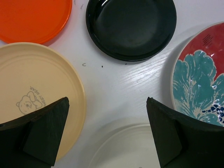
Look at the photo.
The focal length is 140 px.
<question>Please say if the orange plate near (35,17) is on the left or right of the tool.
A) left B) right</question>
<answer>A)</answer>
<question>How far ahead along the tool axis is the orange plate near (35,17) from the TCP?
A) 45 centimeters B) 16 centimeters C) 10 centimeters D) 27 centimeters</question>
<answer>B)</answer>
